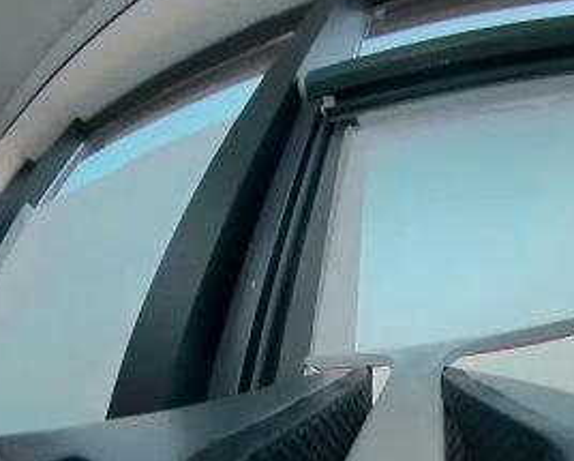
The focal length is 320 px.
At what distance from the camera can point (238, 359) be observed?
26.3 cm

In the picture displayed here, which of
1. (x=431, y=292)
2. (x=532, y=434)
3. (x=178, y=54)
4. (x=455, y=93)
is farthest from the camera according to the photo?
(x=178, y=54)

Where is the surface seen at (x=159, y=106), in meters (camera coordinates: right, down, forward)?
(-0.596, -0.540, 1.470)

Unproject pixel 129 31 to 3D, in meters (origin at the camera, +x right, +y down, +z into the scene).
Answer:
(-0.731, -0.820, 1.306)

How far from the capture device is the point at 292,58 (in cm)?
51.7

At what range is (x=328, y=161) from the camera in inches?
16.30

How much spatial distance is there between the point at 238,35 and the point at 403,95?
1.029 meters

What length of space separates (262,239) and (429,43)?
0.315 meters

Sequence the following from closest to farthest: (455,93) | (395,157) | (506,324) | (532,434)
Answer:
(532,434) → (506,324) → (455,93) → (395,157)

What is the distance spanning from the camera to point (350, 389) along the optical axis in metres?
0.102

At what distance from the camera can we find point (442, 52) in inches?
13.21

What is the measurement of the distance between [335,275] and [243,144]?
0.630ft

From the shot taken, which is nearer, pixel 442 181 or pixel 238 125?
pixel 442 181

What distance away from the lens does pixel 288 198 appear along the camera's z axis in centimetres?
35.0

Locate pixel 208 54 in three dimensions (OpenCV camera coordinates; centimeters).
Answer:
(-34.9, -69.0, 127.0)

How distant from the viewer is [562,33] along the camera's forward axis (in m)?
0.250

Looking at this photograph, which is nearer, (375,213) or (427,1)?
(375,213)

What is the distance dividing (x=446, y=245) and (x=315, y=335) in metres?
0.165

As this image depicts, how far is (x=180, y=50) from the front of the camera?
1.299m

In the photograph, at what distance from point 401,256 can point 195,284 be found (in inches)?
8.04

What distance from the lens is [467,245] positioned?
294mm

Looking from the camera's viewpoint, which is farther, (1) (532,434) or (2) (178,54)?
(2) (178,54)
